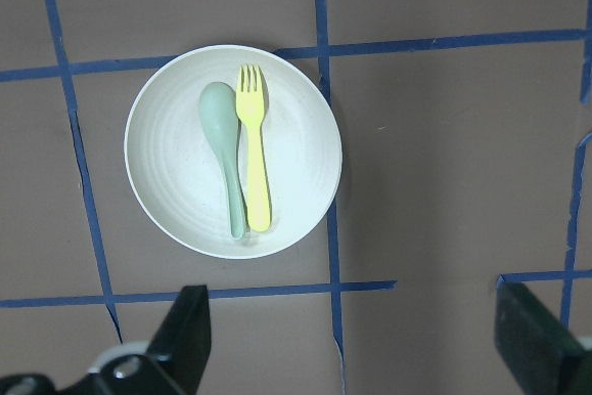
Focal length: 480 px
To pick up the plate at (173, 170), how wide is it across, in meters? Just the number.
0.195
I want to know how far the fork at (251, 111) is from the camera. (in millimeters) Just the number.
432
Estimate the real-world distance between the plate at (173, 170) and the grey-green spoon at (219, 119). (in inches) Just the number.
2.8
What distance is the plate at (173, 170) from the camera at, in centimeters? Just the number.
45.8
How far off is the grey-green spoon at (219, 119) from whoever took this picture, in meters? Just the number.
0.432
